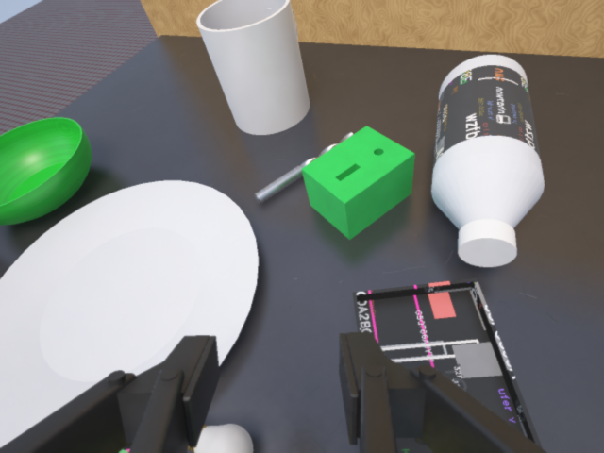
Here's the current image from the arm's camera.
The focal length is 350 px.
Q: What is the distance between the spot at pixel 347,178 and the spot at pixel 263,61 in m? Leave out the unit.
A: 0.143
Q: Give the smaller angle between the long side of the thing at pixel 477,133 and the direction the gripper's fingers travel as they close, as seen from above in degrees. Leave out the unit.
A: 74
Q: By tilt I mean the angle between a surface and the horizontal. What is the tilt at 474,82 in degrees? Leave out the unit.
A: 19
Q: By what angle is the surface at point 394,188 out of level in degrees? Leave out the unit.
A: 90
